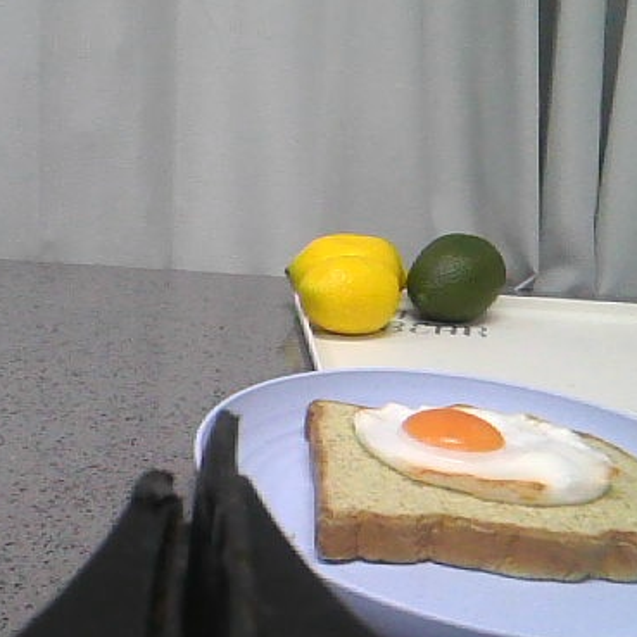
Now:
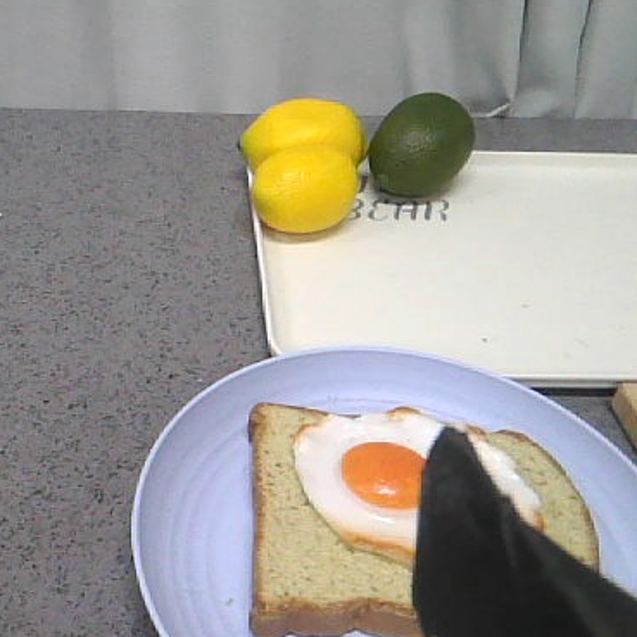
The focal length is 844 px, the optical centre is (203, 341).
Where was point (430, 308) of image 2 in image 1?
hidden
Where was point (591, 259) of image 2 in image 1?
[632, 364]
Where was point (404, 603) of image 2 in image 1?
[480, 519]
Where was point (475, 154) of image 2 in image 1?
[507, 298]
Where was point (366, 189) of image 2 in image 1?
[407, 316]
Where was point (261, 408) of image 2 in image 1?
[318, 402]
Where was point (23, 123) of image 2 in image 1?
[88, 271]
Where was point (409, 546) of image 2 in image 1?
[481, 475]
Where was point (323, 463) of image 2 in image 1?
[385, 428]
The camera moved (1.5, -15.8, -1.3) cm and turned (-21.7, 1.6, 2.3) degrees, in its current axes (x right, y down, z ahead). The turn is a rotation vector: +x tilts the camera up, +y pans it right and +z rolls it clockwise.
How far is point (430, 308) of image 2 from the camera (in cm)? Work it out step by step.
In image 1: hidden, so can't triangulate
Depth by eye ≈ 51.2 cm
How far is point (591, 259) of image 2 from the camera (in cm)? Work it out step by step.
In image 1: (632, 364)
Lens distortion: small
Corrected for the turn = (632, 364) rotated by (21.7, -1.6, -2.3) degrees = (624, 15)
Disparity in y = 15 − 259 = -244 px
Pixels from centre = 15 − 341 = -326 px
Depth = (focal length × move down − pixels from centre × move ahead) / disparity = (844 × (-15.8) − (-326) × (-1.3)) / (-244) = (-13335.2 − 423.8) / (-244) = -13759 / (-244) = 56.4 cm
